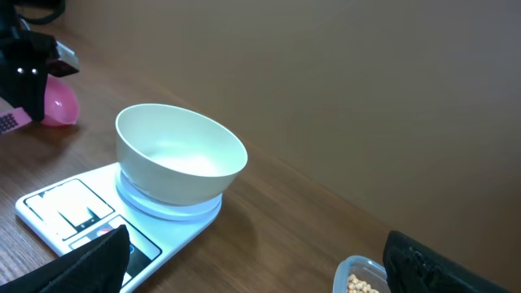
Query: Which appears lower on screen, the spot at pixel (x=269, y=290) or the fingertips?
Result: The spot at pixel (x=269, y=290)
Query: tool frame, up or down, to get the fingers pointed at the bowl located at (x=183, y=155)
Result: Down
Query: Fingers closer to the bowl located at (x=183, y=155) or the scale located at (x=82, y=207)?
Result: The scale
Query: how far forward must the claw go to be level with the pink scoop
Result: 32.0 cm
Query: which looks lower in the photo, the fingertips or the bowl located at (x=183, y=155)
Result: The fingertips
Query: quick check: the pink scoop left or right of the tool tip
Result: Left
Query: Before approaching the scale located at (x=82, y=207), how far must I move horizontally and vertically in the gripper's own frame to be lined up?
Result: Left: 18.8 cm and down: 10.4 cm
